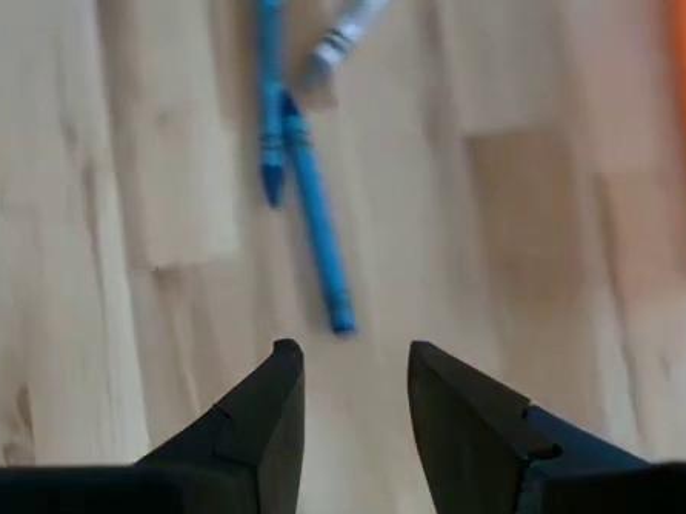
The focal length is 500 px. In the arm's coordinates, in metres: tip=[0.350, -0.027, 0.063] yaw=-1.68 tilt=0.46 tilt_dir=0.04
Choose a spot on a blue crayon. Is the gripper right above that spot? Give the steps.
Blue crayon: pixel (328, 260)
Going straight down, the gripper lands at: (359, 346)
Offset right in the picture ≈ -0.011 m
Offset up in the picture ≈ 0.031 m
Picture right, in the arm's axes = (cos(yaw), sin(yaw)) = (cos(-1.68), sin(-1.68)) = (-0.109, -0.994)
Picture up, in the arm's axes = (-sin(yaw), cos(yaw)) = (0.994, -0.109)
Move = offset right × picture right + offset up × picture up = -0.011 × (-0.109, -0.994) + 0.031 × (0.994, -0.109) = (0.032, 0.008) m
Goal = tip + move = (0.350, -0.027) + (0.032, 0.008) = (0.382, -0.019) m
Length of the move = √(0.032² + 0.008²) = 0.033 m
Lined up (within 0.02 m)? 0.033 ≥ 0.02, so no
